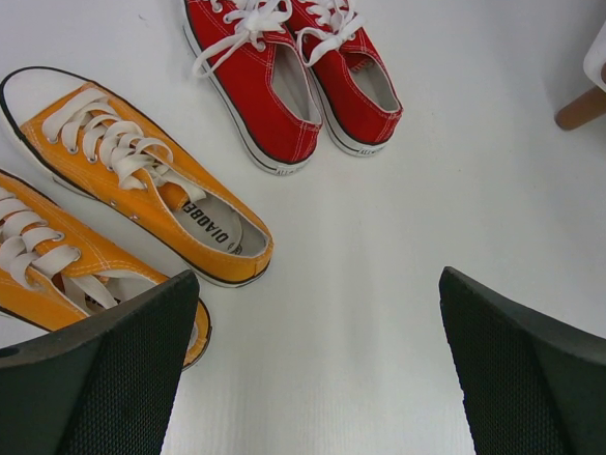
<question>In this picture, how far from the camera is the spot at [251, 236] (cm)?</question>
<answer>31.7 cm</answer>
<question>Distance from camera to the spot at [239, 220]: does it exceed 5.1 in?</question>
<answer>Yes</answer>
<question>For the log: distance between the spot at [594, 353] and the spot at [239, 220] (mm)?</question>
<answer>273 mm</answer>
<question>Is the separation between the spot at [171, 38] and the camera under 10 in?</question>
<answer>No</answer>
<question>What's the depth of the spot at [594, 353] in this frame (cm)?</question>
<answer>7.1 cm</answer>
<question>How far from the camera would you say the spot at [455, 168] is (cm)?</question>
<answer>43.9 cm</answer>
